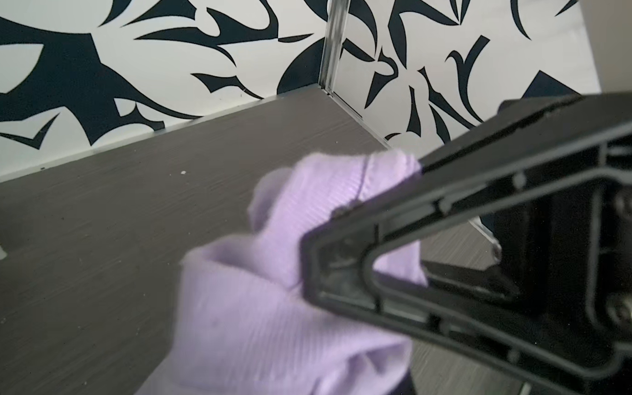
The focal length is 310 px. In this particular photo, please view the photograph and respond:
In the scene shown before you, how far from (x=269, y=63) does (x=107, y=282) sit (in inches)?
19.82

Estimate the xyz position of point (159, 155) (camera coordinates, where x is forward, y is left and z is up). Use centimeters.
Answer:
(62.5, 28.4, 7.9)

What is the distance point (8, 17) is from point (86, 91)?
0.125m

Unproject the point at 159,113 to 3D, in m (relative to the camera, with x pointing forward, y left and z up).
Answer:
(0.658, 0.303, 0.162)

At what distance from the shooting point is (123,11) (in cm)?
51.1

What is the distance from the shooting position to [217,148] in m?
0.656

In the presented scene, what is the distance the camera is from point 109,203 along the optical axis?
0.553m

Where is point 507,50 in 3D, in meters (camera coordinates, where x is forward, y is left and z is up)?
(0.476, -0.340, 0.242)

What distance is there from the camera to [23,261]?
485mm

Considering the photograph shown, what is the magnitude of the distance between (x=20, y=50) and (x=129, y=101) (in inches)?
5.82

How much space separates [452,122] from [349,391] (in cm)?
65.4

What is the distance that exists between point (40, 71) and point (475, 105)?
728mm

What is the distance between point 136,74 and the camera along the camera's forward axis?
1.922ft

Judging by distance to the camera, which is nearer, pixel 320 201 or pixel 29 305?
pixel 320 201

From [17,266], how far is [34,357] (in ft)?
0.412

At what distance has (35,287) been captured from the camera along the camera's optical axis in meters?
0.467

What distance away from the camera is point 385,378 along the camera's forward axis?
2.77 inches

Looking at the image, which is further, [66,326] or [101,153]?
[101,153]

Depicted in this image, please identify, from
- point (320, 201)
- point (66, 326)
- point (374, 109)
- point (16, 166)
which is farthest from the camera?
point (374, 109)

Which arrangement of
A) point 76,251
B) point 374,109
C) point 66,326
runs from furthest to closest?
point 374,109
point 76,251
point 66,326

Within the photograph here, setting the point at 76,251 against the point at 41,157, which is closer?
the point at 76,251

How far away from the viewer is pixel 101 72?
1.825 ft

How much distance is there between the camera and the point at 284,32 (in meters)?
0.698
